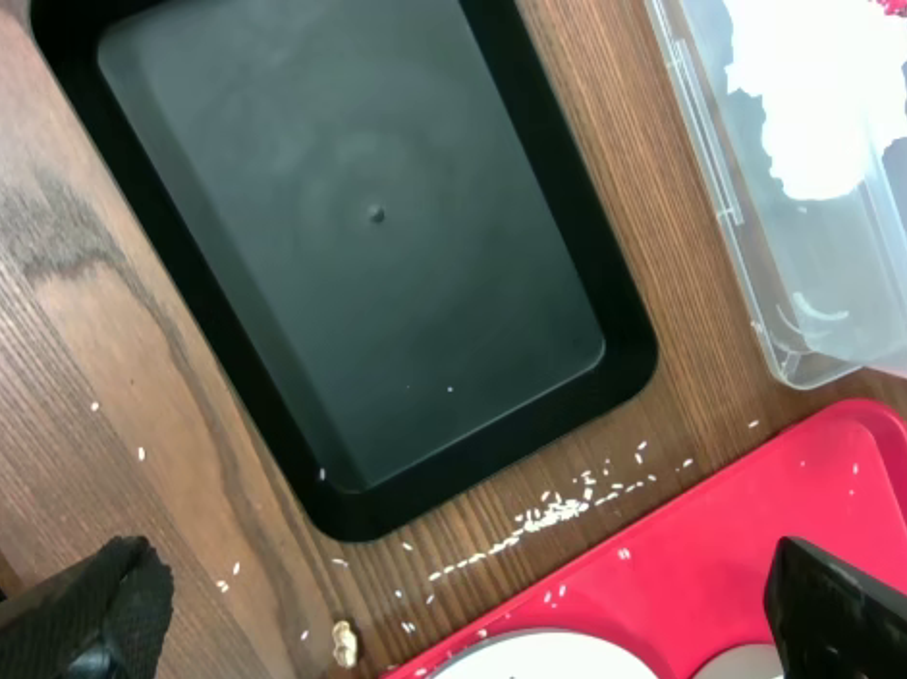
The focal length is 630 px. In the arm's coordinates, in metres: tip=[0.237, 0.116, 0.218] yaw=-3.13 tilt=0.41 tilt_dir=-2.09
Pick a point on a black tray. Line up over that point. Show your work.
Black tray: pixel (332, 135)
Where the gripper would land: (370, 367)
Error right in the picture: about -0.018 m
Error up in the picture: about 0.114 m
Picture right, in the arm's axes = (cos(yaw), sin(yaw)) = (cos(-3.13), sin(-3.13)) = (-1.000, -0.012)
Picture up, in the arm's axes = (-sin(yaw), cos(yaw)) = (0.012, -1.000)
Move = error right * picture right + error up * picture up = -0.018 * (-1.000, -0.012) + 0.114 * (0.012, -1.000) = (0.019, -0.114) m
Target = tip + move = (0.237, 0.116) + (0.019, -0.114) = (0.256, 0.002) m
Length of the move = sqrt(0.019^2 + (-0.114)^2) = 0.116 m
Lined up already (within 0.02 m)? 0.116 >= 0.02, so no
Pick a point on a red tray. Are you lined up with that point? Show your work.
Red tray: pixel (828, 488)
Where the gripper would land: (370, 367)
Error right in the picture: about 0.283 m
Error up in the picture: about -0.083 m
Picture right, in the arm's axes = (cos(yaw), sin(yaw)) = (cos(-3.13), sin(-3.13)) = (-1.000, -0.012)
Picture up, in the arm's axes = (-sin(yaw), cos(yaw)) = (0.012, -1.000)
Move = error right * picture right + error up * picture up = 0.283 * (-1.000, -0.012) + (-0.083) * (0.012, -1.000) = (-0.284, 0.080) m
Target = tip + move = (0.237, 0.116) + (-0.284, 0.080) = (-0.047, 0.196) m
Length of the move = sqrt((-0.284)^2 + 0.080^2) = 0.295 m
Lined up (within 0.02 m)? 0.295 >= 0.02, so no
